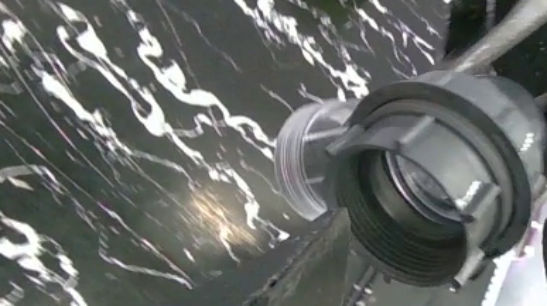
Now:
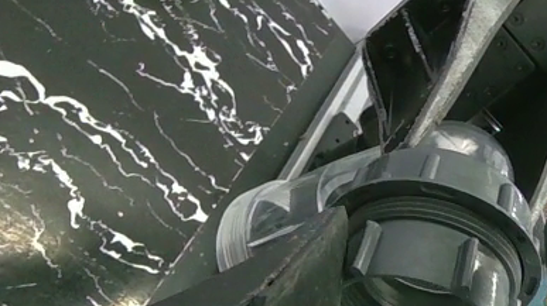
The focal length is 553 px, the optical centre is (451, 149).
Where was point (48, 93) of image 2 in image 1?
[231, 116]
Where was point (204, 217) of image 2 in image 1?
hidden
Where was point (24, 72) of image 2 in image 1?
[214, 100]
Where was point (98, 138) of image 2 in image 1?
[268, 152]
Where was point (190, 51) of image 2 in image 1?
[343, 71]
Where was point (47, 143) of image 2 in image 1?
[231, 157]
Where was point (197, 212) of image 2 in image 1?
hidden
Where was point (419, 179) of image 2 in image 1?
moved
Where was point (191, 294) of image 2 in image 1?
on the gripper
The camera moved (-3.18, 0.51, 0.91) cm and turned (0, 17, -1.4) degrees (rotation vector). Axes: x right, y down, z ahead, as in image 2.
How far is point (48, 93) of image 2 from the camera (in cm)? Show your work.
Match in image 1: (231, 116)
Lens distortion: too large to triangulate
Depth by eye: about 38.7 cm
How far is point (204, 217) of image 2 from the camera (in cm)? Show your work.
Match in image 1: hidden, so can't triangulate
Depth by eye: about 45.5 cm
